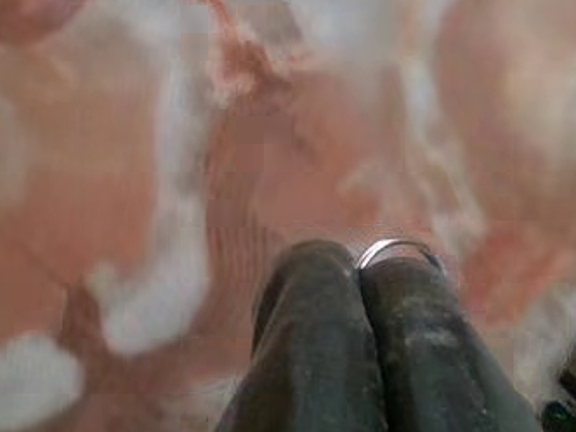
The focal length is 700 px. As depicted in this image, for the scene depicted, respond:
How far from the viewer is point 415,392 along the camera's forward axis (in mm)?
63

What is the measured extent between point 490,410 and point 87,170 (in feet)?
0.28

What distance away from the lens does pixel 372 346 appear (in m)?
0.07

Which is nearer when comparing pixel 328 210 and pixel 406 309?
pixel 406 309

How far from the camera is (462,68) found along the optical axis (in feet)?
0.49

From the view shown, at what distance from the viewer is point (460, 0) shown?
141mm

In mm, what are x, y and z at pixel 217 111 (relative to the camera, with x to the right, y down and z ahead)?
(-13, -19, 128)

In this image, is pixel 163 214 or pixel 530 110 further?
pixel 530 110

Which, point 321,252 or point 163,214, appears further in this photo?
point 163,214

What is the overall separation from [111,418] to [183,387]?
1.7 centimetres

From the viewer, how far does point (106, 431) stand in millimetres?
150

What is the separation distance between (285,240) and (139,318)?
3.4cm

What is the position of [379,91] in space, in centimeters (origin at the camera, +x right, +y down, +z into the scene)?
(1.8, -2.5, 14.3)

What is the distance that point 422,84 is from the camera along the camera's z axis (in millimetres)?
147

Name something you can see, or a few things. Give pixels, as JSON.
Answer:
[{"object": "silver key ring", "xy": [399, 250]}]

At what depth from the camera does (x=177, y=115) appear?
0.12 m

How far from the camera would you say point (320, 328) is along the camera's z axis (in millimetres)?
70
